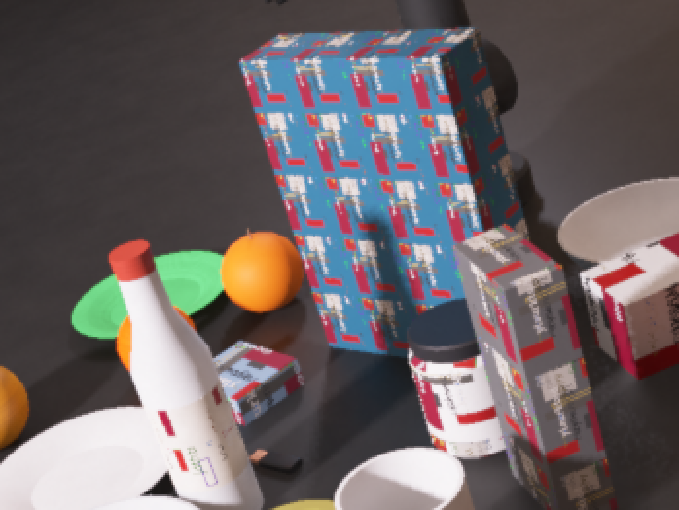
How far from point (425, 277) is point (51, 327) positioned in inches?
19.32

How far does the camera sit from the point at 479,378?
1.107 m

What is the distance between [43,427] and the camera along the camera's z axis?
1375mm

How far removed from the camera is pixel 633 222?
139.0 centimetres

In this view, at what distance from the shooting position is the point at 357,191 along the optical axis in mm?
1241

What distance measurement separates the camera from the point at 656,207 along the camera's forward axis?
1.390m

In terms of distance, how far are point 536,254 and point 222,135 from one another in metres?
1.008

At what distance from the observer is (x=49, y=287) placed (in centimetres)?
166.1

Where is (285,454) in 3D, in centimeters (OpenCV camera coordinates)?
(-4.3, 15.9, 120.8)

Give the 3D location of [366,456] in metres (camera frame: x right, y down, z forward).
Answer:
(0.021, 0.158, 1.187)

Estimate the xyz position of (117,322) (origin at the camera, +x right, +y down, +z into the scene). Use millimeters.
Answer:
(-223, 67, 1523)

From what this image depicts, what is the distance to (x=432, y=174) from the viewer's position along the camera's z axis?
1.180 m

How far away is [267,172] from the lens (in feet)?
5.861

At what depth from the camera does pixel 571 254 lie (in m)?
1.309
